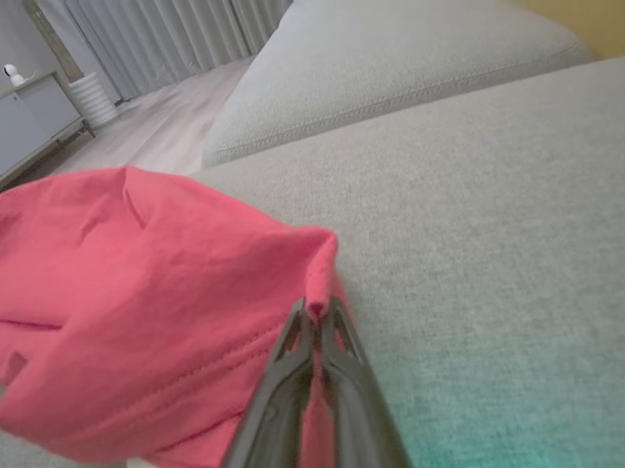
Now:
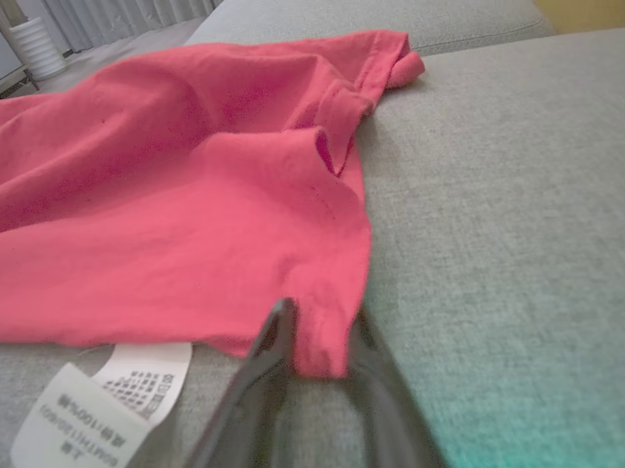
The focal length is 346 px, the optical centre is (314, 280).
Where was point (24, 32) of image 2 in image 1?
[81, 87]
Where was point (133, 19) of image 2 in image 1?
[176, 67]
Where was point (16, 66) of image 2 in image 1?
[75, 117]
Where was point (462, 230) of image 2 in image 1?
[524, 265]
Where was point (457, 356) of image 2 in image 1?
[531, 376]
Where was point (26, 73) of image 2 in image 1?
[83, 123]
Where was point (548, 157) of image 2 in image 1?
[597, 193]
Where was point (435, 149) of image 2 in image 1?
[490, 190]
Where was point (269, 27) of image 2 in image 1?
[312, 73]
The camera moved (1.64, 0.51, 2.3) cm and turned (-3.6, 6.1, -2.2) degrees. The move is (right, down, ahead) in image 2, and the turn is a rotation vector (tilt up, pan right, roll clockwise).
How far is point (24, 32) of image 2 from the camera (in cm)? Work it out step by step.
Same point in image 1: (81, 87)
Lens distortion: too large to triangulate
Depth ≈ 225.8 cm
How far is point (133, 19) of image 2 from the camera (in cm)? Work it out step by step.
Same point in image 1: (176, 67)
Lens distortion: too large to triangulate
Depth ≈ 287.6 cm
